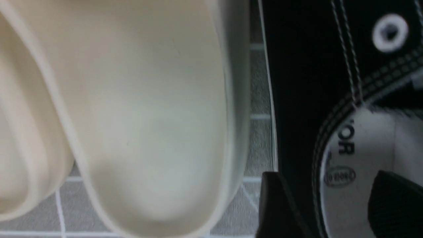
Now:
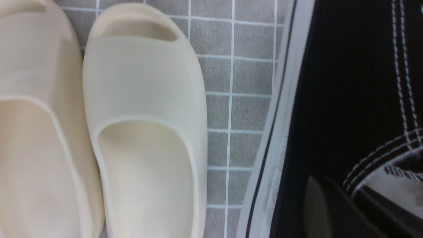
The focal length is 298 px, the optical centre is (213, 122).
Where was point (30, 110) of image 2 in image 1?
out of view
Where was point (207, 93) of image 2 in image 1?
out of view
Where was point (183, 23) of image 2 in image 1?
out of view
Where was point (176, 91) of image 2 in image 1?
out of view
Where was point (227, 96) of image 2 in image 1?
out of view
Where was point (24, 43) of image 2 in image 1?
out of view
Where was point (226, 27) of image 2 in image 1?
out of view
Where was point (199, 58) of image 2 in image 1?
out of view
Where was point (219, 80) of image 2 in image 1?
out of view
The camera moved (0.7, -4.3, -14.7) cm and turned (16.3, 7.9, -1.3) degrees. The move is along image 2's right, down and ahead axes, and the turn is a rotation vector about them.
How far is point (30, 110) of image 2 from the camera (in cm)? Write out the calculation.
Same point in image 1: out of view, so can't triangulate
Depth by eye ≈ 28.3 cm
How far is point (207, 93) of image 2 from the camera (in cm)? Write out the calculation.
Same point in image 1: out of view, so can't triangulate
Depth by eye ≈ 32.3 cm
